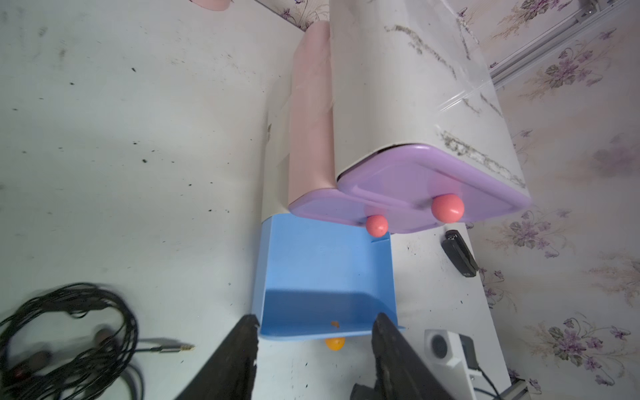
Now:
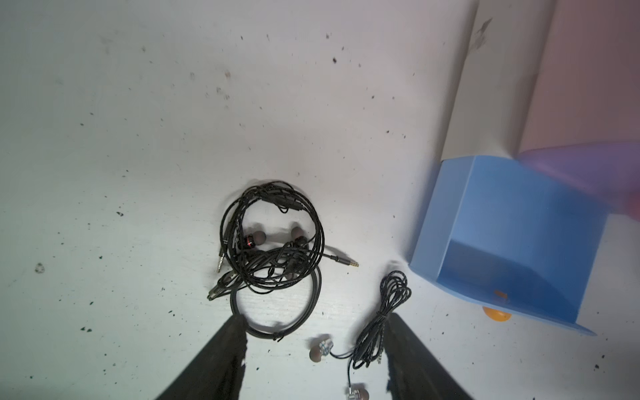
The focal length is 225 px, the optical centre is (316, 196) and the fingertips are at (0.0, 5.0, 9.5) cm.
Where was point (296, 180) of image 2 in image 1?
[103, 277]
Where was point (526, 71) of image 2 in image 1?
[284, 155]
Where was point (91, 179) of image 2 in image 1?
out of view
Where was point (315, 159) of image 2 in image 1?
[127, 250]
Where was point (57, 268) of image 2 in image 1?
out of view
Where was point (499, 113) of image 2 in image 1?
[279, 183]
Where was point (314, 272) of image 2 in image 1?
[128, 376]
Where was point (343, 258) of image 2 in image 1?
[170, 346]
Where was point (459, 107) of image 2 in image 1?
[266, 182]
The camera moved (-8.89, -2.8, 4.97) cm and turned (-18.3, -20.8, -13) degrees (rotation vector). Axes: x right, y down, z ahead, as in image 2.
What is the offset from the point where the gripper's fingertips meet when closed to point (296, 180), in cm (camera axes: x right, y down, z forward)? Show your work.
Same point in image 1: (103, 277)
Lens distortion: small
With the camera's turn undone = (103, 277) rotated by (18.3, 20.8, 13) degrees = (223, 163)
Shift in x = 223 - 296 = -73 px
Pixels from centre = 223 - 316 = -93 px
Depth = (focal length · move right - pixels from centre · move ahead) / shift = (225 · (-8.89) - (-93) · 4.97) / (-73) = (-2000.25 - (-462.21)) / (-73) = -1538.04 / (-73) = 21.1 cm
Right of the camera = (x - centre x) · depth / focal length = (296 - 316) · 21.1 / 225 = -1.9 cm
Down from the camera = (y - centre y) · depth / focal length = (180 - 196) · 21.1 / 225 = -1.5 cm
From the fingertips = (right, down, depth) - fingertips = (-1.9, -1.5, 21.1) - (0.0, 5.0, 9.5) = (-1.9, -6.5, 11.6) cm
Between the fingers? no
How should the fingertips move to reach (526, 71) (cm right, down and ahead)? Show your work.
Same point in image 1: (284, 155)
Lens distortion: small
With the camera's turn undone = (284, 155) rotated by (18.3, 20.8, 13) degrees = (389, 74)
Shift in x = 389 - 526 = -137 px
Pixels from centre = 389 - 316 = 73 px
Depth = (focal length · move right - pixels from centre · move ahead) / shift = (225 · (-8.89) - 73 · 4.97) / (-137) = (-2000.25 - 362.81) / (-137) = -2363.06 / (-137) = 17.2 cm
Right of the camera ≈ 16.2 cm
Down from the camera ≈ -9.0 cm
From the fingertips = (right, down, depth) - fingertips = (16.2, -9.0, 17.2) - (0.0, 5.0, 9.5) = (16.2, -14.0, 7.7) cm
Between the fingers? no
